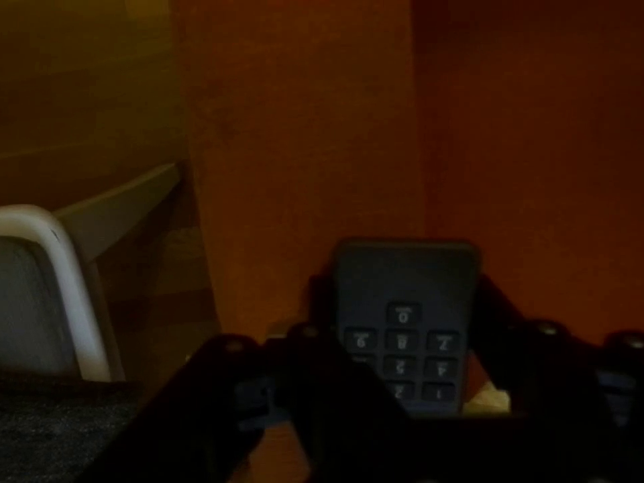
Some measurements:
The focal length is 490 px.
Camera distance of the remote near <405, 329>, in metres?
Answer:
0.159 m.
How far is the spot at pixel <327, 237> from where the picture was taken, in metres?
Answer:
0.172 m.
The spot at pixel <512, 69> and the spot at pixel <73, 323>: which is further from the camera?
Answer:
The spot at pixel <73, 323>.
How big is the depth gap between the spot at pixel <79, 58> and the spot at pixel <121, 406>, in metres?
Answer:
0.367 m.
